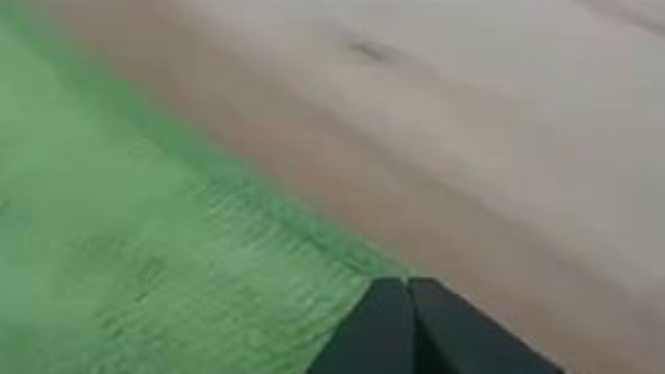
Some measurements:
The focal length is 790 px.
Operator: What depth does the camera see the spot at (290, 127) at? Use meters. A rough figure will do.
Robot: Approximately 0.15 m
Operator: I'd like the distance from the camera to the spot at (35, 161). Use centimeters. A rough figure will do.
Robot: Approximately 14 cm
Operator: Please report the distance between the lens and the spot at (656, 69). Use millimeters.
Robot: Approximately 167 mm
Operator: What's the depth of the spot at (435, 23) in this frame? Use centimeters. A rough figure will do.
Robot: Approximately 18 cm
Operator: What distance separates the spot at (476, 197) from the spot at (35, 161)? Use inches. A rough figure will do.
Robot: Approximately 3 in
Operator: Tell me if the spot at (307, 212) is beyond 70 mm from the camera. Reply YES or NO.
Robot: YES
